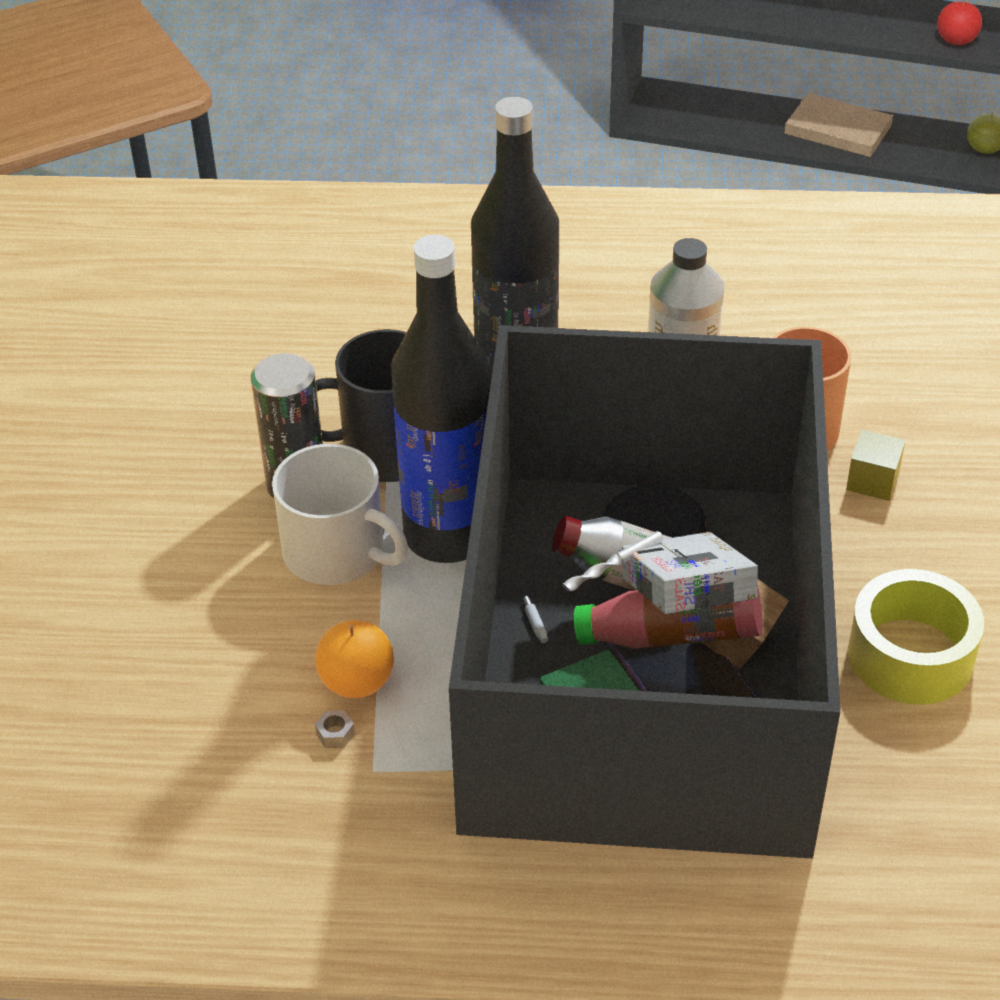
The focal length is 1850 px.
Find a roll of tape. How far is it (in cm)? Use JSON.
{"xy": [926, 607], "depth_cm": 148.2}
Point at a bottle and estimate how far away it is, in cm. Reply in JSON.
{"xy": [514, 238], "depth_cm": 154.4}
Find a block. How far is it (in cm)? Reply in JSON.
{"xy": [875, 465], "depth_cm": 157.2}
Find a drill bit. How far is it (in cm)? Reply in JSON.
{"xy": [614, 560], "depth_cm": 138.0}
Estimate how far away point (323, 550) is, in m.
1.503
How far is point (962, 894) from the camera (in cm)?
131.5
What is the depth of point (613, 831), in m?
1.336
